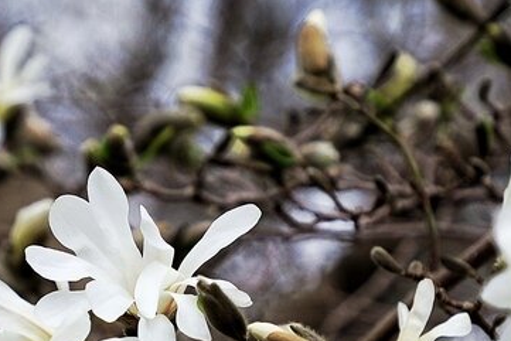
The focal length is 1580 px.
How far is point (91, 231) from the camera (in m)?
0.597
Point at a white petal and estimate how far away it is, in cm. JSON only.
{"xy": [0, 306], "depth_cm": 59.2}
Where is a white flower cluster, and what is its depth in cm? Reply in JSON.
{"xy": [104, 299], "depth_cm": 57.6}
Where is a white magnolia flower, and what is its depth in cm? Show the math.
Position in the image: (135, 266)
Edge pixels: (50, 224), (245, 306)
Size in pixels = √((245 − 50)² + (306 − 224)²) = 212 px
Actual size ≈ 7.9 cm
Distance = focal length × actual size ÷ size in pixels = 1580 × 7.9 ÷ 212 = 58.9 cm
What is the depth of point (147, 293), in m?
0.577
